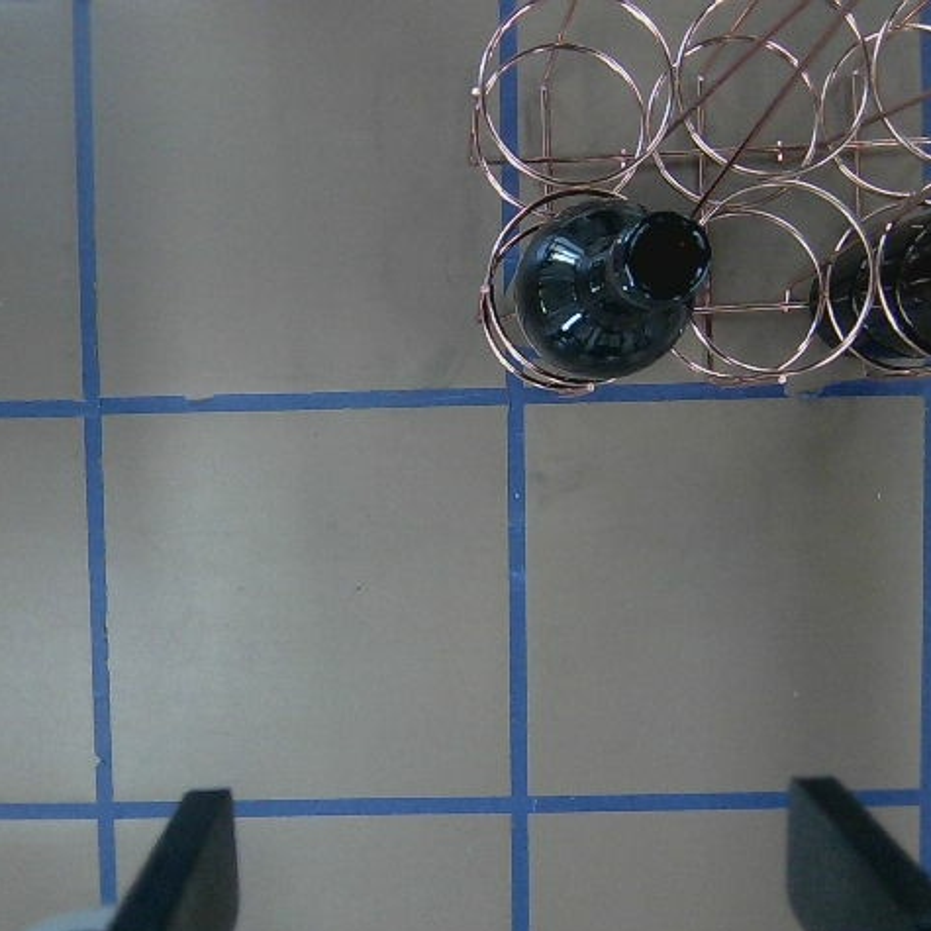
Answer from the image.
How wide is the bottle near (610, 275), for grasping purposes, in m? Answer in a sentence. From the image, the width of the bottle near (610, 275) is estimated at 0.069m.
Estimate the camera's range to the bottle near (610, 275). Give it in m. Answer in a sentence. The picture puts the bottle near (610, 275) at a depth of 0.280m.
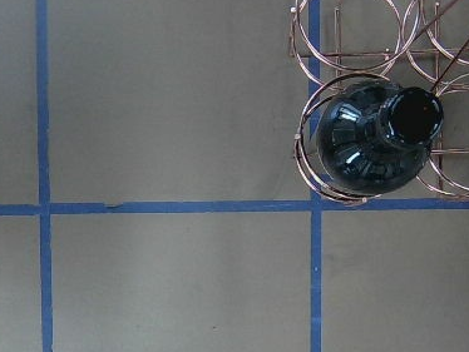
Estimate the camera's range to the bottle near (379, 128). Give it in m. Answer in a sentence. The picture puts the bottle near (379, 128) at a depth of 0.280m.
